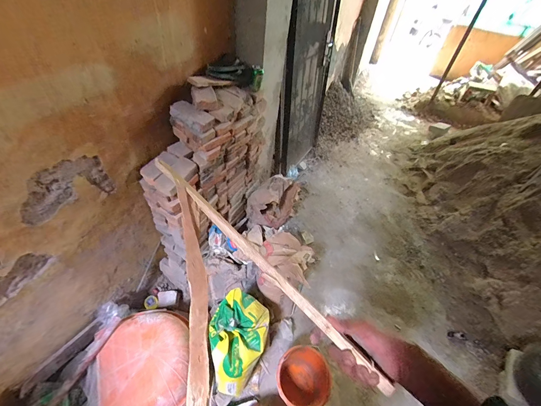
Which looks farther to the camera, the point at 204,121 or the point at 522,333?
the point at 522,333

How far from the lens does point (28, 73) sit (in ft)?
2.123

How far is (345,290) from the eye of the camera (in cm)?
161.2

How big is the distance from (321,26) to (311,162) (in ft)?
3.547

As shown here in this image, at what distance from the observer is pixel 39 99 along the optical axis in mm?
689

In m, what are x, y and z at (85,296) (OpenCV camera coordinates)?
(-0.783, 0.394, 1.115)

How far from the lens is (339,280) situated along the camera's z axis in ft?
5.457

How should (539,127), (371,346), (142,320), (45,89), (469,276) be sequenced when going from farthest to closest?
1. (539,127)
2. (469,276)
3. (142,320)
4. (45,89)
5. (371,346)

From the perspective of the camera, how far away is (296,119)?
2078 mm

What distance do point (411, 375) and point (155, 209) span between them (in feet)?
3.608

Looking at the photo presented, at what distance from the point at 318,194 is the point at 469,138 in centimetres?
143.3

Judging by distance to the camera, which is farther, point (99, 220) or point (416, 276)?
point (416, 276)

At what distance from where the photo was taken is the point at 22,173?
725 mm

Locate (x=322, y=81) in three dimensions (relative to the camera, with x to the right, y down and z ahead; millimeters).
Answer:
(442, -1043, 2260)

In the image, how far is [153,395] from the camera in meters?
0.960

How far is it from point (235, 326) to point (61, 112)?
95.2 cm

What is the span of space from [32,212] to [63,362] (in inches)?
26.57

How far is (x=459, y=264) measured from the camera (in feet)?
5.749

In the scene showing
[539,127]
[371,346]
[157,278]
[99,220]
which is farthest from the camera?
[539,127]

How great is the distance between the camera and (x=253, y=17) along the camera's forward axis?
1188 mm

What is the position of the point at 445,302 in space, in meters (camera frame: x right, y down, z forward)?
(1.070, 0.609, 1.610)

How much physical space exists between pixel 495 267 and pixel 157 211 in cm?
198.0

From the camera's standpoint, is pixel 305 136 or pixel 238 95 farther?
pixel 305 136
